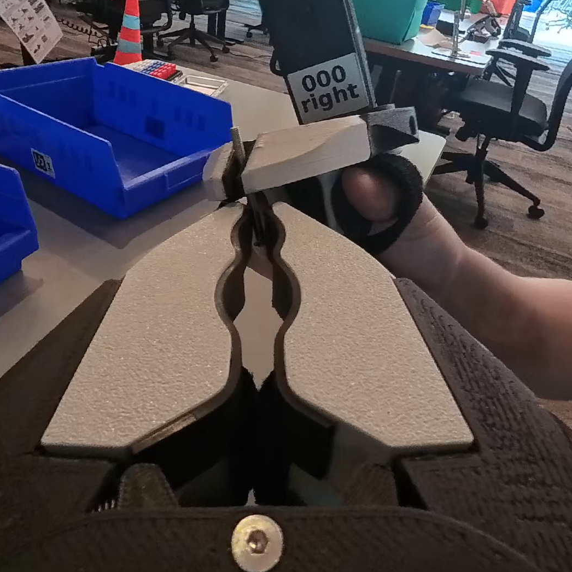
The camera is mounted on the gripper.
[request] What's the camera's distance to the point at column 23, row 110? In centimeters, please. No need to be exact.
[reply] roughly 47 cm
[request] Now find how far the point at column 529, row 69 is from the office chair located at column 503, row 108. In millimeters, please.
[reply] roughly 210 mm
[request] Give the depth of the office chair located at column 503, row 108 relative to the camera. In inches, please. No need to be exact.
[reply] roughly 74 in
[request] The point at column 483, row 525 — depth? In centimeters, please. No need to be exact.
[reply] roughly 6 cm
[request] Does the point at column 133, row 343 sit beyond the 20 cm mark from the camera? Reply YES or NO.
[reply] NO
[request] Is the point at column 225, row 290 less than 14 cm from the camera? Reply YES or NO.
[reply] YES
